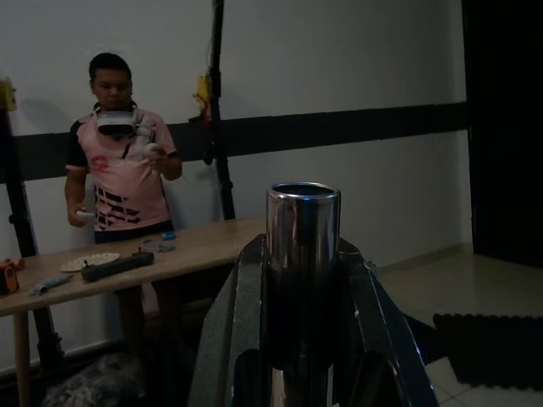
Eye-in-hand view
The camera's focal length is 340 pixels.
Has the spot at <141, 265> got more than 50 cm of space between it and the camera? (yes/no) Yes
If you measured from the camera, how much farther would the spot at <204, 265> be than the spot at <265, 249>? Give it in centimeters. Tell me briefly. Approximately 79.5 cm.
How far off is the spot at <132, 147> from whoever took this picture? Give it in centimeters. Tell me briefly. The depth is 127.7 cm.
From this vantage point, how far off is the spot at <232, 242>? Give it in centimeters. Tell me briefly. The depth is 104.3 cm.
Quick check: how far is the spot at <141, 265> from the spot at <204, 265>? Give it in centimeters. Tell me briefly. Roughly 17.2 cm in a straight line.
